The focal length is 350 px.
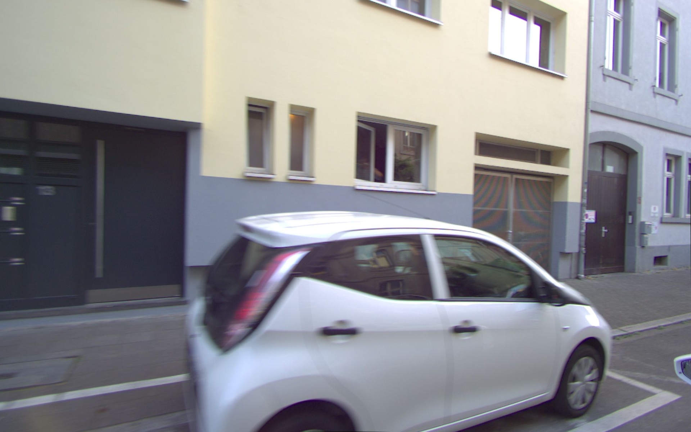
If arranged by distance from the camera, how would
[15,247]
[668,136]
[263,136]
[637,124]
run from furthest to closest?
[668,136], [637,124], [263,136], [15,247]

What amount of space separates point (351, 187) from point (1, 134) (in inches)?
190

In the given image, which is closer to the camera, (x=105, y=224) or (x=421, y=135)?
(x=105, y=224)

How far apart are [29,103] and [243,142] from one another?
90.2 inches

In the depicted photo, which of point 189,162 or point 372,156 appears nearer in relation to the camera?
point 189,162

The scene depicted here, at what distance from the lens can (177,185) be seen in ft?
15.5

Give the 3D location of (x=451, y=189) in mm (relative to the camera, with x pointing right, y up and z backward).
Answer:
(1921, 518, -6598)

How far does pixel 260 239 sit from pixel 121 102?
321 centimetres

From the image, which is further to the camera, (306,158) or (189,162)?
(306,158)

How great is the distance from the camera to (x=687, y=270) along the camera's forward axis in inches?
396

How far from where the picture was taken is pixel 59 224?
4.17 m

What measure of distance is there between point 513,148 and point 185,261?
278 inches

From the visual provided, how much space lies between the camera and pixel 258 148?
5849 millimetres

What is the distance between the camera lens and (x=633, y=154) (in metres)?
9.87

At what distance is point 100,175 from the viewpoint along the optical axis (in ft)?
14.3

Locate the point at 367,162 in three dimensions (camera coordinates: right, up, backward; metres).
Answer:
(0.39, 1.08, -7.14)

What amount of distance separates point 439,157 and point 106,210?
519cm

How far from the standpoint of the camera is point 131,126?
446 cm

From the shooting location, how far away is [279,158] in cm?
513

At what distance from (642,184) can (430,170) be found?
776 centimetres

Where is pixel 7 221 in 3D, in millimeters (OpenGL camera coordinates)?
(-3790, -36, -3941)

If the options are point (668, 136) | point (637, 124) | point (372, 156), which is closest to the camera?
point (372, 156)

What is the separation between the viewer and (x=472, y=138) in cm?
726
